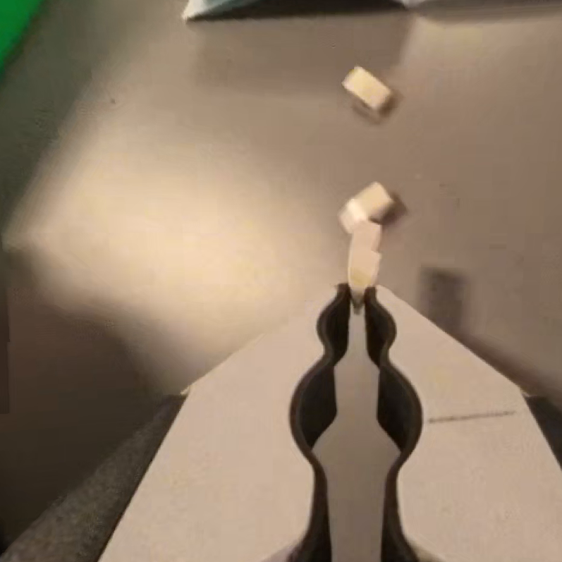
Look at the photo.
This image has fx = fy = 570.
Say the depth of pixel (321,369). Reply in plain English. That's 4.0 in.
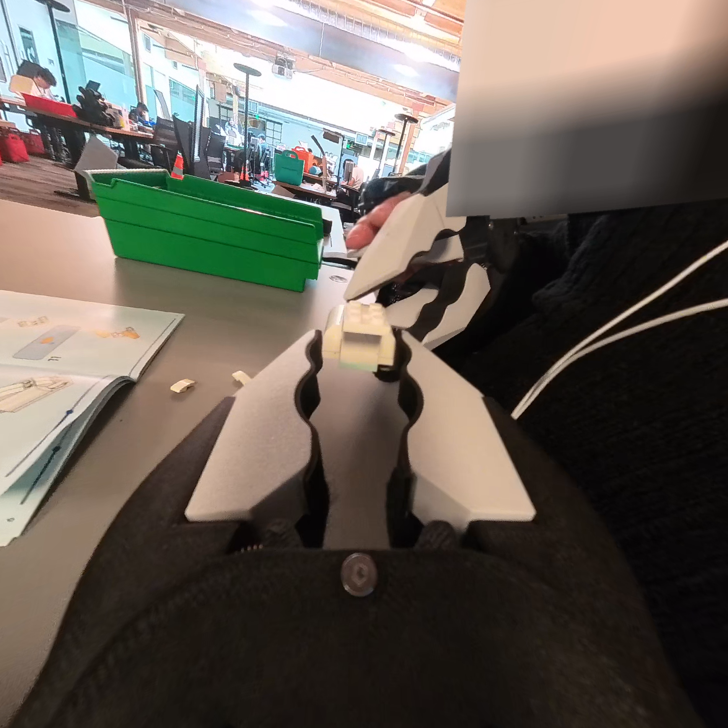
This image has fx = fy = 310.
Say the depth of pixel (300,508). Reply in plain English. That's 2.8 in.
